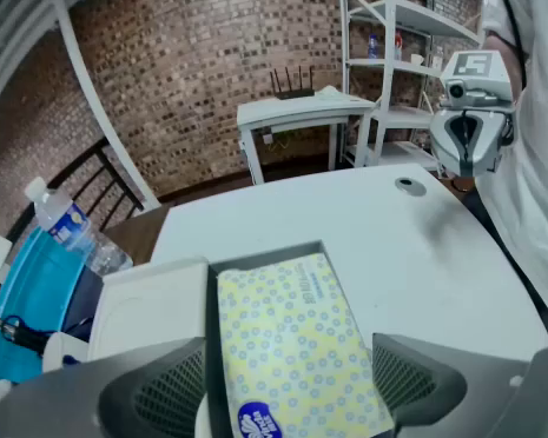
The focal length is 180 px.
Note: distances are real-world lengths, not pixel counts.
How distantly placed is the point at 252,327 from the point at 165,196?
2.30 metres

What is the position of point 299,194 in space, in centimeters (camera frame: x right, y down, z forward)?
(4.8, -4.7, 33.7)

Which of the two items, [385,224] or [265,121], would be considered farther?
[265,121]

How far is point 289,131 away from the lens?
1687mm

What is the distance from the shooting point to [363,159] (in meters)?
1.18

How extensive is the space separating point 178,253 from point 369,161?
59.62 inches

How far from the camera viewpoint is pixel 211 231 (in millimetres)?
310

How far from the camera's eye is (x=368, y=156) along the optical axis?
1.36 metres

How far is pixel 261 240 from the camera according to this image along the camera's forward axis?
0.891ft

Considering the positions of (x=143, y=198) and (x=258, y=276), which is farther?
(x=143, y=198)

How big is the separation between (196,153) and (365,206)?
1.87 metres

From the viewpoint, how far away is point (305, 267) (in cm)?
13.2

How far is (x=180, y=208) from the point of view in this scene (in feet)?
1.26

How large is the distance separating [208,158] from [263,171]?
1.931 feet

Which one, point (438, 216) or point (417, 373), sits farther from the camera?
point (438, 216)

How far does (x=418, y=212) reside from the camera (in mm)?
253

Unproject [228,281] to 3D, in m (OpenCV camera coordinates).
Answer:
(-0.037, 0.048, 0.131)
